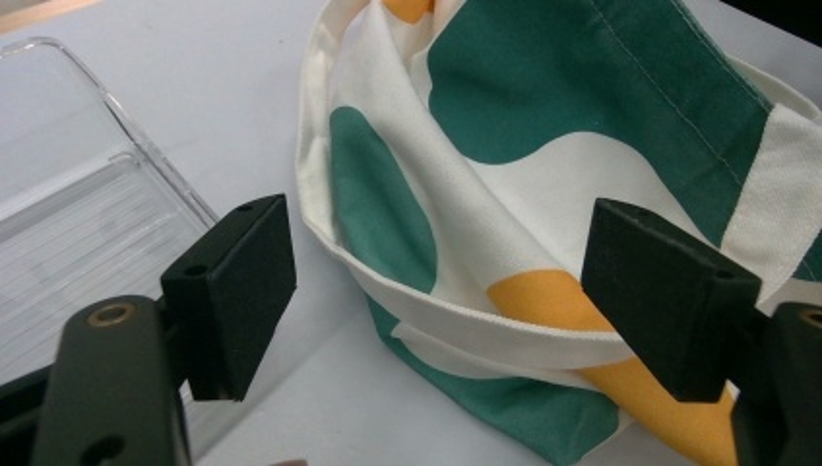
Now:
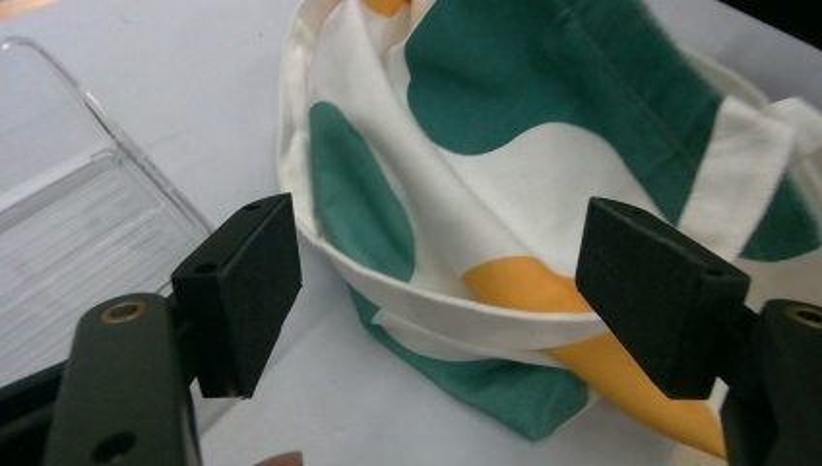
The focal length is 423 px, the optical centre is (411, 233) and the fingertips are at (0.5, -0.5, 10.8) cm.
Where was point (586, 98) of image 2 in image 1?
[617, 106]
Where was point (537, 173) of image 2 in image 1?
[566, 184]
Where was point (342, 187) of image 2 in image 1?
[362, 194]
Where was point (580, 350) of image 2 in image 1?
[613, 371]
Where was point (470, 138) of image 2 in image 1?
[495, 147]
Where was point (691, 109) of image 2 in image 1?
[735, 118]
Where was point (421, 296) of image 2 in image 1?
[441, 308]
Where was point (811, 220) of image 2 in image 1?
out of view
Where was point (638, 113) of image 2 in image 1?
[676, 122]
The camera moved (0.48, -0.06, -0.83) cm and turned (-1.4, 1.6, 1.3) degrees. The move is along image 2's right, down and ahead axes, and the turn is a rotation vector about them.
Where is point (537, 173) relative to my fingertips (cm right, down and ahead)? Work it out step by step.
Same point in image 1: (566, 184)
Lens distortion: small
Corrected for the turn = (566, 184) rotated by (1.4, -1.6, -1.3) degrees = (552, 171)
Parallax in x = 552 - 537 = 15 px
Pixels from centre = 552 - 411 = 141 px
Depth = (focal length * move right - pixels from centre * move ahead) / parallax = (423 * 0.48 - 141 * (-0.83)) / 15 = (203.04 - (-117.03)) / 15 = 320.07 / 15 = 21.3 cm
Right of the camera = (x - centre x) * depth / focal length = (537 - 411) * 21.3 / 423 = 6.3 cm
Down from the camera = (y - centre y) * depth / focal length = (173 - 233) * 21.3 / 423 = -3.0 cm
From the fingertips = (right, down, depth) - fingertips = (6.3, -3.0, 21.3) - (0.5, -0.5, 10.8) = (5.8, -2.5, 10.5) cm
Between the fingers? no
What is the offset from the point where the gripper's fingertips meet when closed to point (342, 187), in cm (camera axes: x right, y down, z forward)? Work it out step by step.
Same point in image 1: (362, 194)
Lens distortion: small
Corrected for the turn = (362, 194) rotated by (1.4, -1.6, -1.3) degrees = (349, 185)
Parallax in x = 349 - 342 = 7 px, too small to triangulate
Depth ~ 21.5 cm
Right of the camera = (x - centre x) * depth / focal length = (342 - 411) * 21.5 / 423 = -3.5 cm
Down from the camera = (y - centre y) * depth / focal length = (187 - 233) * 21.5 / 423 = -2.3 cm
From the fingertips = (right, down, depth) - fingertips = (-3.5, -2.3, 21.5) - (0.5, -0.5, 10.8) = (-4.0, -1.8, 10.7) cm
Between the fingers? no
